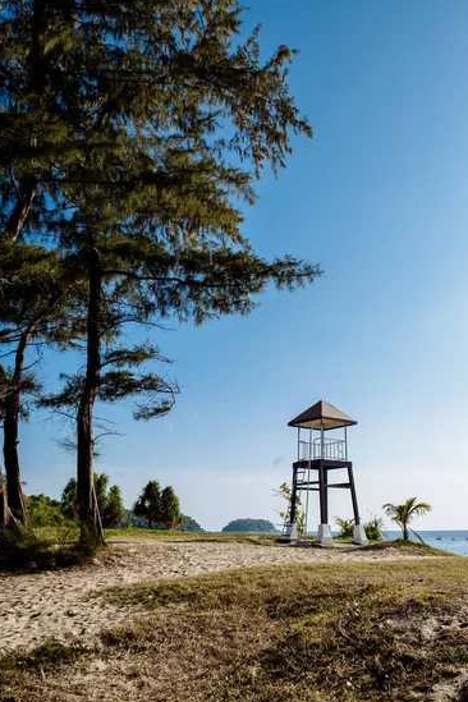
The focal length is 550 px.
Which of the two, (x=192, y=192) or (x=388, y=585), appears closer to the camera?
(x=388, y=585)

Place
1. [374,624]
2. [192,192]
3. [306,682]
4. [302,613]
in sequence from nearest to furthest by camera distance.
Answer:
1. [306,682]
2. [374,624]
3. [302,613]
4. [192,192]

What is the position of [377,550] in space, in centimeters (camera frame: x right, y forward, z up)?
(364, 1399, -504)

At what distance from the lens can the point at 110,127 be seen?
10.4 meters

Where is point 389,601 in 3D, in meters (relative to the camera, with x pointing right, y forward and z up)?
(1.52, 5.44, -2.46)

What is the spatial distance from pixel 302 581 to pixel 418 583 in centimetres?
146

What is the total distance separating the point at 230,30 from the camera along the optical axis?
10.0 meters

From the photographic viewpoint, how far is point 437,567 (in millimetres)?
9148

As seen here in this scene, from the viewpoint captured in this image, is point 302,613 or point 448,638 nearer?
point 448,638

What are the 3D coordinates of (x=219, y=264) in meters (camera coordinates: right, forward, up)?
(-0.30, 11.18, 1.76)

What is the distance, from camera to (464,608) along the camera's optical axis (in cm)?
504

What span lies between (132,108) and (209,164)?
6.31ft

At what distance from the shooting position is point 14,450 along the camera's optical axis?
37.4 feet

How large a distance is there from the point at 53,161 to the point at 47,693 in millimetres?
7531

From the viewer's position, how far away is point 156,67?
1028 centimetres

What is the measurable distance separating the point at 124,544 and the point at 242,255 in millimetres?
6762

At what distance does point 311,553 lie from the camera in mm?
12624

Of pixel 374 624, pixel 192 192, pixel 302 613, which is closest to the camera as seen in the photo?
pixel 374 624

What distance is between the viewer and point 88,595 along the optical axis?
7.00 m

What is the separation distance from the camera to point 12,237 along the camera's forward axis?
355 inches

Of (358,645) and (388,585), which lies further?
(388,585)

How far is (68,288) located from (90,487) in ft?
13.1

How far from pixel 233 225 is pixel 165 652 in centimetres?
775
